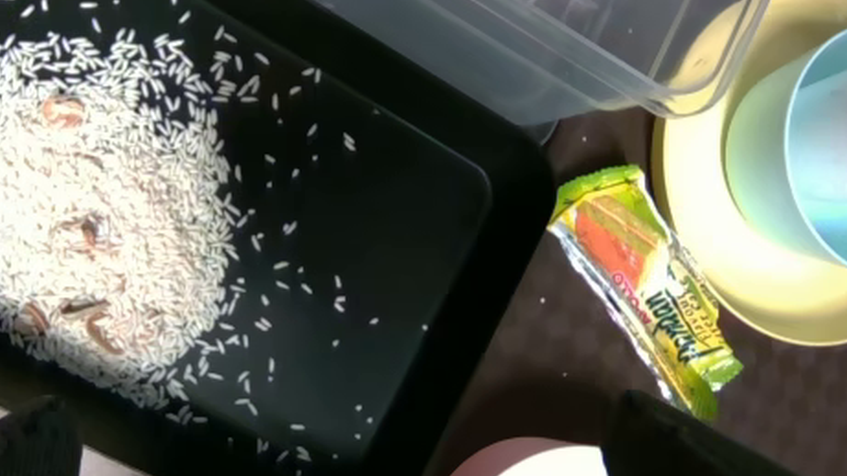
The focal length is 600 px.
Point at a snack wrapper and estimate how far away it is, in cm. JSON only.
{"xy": [627, 252], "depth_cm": 29.4}
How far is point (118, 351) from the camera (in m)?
0.251
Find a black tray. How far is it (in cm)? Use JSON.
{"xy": [417, 210], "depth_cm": 28.0}
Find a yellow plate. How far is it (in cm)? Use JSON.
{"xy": [805, 302], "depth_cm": 31.7}
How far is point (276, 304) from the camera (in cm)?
26.6
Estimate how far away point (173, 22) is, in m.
0.261
